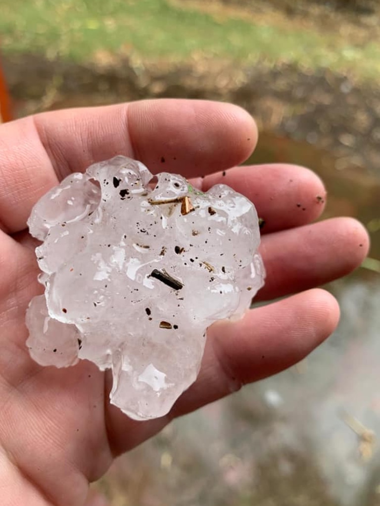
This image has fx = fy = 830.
[INFO] pixel (71, 137) to the ice chunk at (140, 277) dist: 5.6 centimeters
[INFO] the ice chunk z distance from camera: 21.1 centimeters
[INFO] pixel (66, 355) distance to camera: 22.7 centimeters
[INFO] pixel (71, 137) distance to camera: 24.3 centimeters
[INFO] pixel (275, 352) depth from viewpoint: 24.6 centimeters
[INFO] measured depth of pixel (226, 150): 24.3 centimeters
